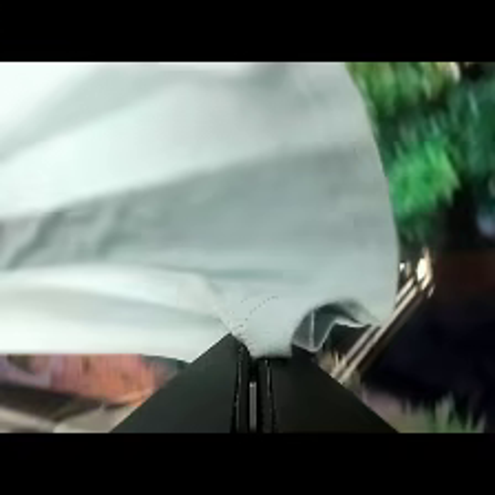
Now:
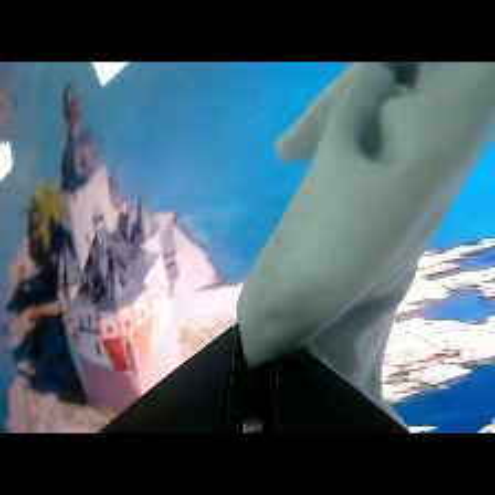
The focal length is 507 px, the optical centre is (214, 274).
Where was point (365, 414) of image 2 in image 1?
on the gripper
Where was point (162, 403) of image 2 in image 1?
on the gripper
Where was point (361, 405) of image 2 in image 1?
on the gripper
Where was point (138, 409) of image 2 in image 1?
on the gripper
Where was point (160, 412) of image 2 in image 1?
on the gripper
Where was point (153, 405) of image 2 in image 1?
on the gripper
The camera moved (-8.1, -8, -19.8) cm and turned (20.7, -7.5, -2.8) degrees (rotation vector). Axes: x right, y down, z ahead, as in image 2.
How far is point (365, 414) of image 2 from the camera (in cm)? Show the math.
In image 1: it moves with the camera, so can't triangulate
Depth ≈ 10.9 cm
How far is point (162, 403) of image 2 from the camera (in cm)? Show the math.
In image 1: it moves with the camera, so can't triangulate
Depth ≈ 11.5 cm
